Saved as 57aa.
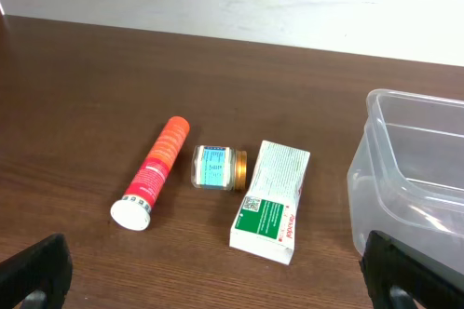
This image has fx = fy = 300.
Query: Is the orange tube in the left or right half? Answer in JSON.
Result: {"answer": "left"}
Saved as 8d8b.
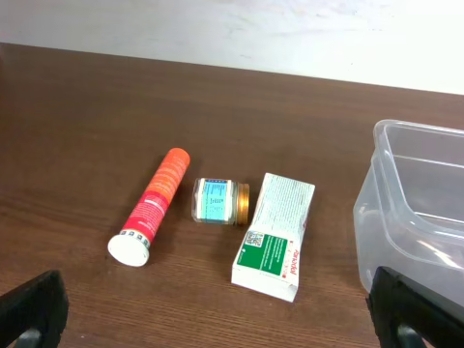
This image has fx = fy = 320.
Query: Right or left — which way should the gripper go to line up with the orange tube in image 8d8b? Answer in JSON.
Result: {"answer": "left"}
